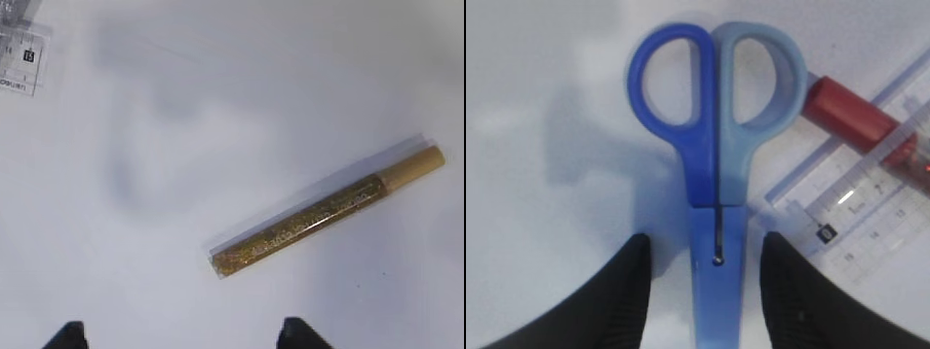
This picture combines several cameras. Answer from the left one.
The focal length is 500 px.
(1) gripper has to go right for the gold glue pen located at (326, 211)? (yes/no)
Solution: Yes.
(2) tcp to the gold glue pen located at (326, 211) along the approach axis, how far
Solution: Close to 5.6 inches.
